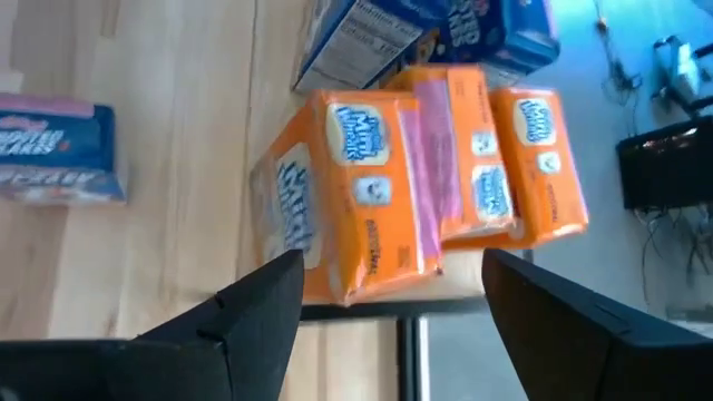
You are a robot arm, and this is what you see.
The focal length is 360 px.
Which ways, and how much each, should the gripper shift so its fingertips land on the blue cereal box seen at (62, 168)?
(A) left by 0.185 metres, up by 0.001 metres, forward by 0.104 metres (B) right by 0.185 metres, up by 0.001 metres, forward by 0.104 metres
(A)
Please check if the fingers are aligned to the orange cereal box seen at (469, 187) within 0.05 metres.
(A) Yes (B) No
(A)
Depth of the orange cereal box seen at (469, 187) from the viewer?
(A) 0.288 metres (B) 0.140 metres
(B)
